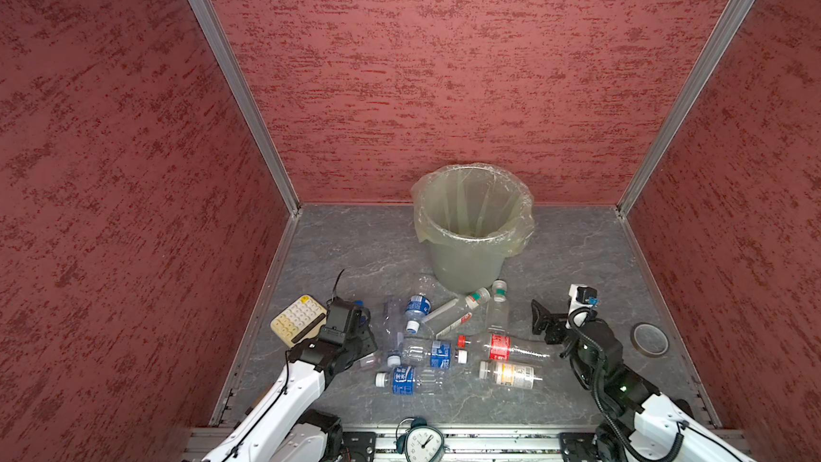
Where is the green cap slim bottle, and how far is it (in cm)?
(453, 311), 96.7 cm
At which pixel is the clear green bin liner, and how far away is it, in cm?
(491, 205), 98.0 cm
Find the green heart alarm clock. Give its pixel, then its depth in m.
(422, 444), 0.732 m
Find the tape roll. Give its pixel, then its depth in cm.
(648, 337), 93.6 cm
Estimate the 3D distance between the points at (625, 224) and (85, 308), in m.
1.42
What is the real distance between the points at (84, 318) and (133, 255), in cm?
12.9
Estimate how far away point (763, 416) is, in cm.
73.2
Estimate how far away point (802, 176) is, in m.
0.65
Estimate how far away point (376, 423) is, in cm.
80.4
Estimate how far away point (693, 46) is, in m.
0.85
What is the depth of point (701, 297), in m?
0.90
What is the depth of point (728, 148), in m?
0.82
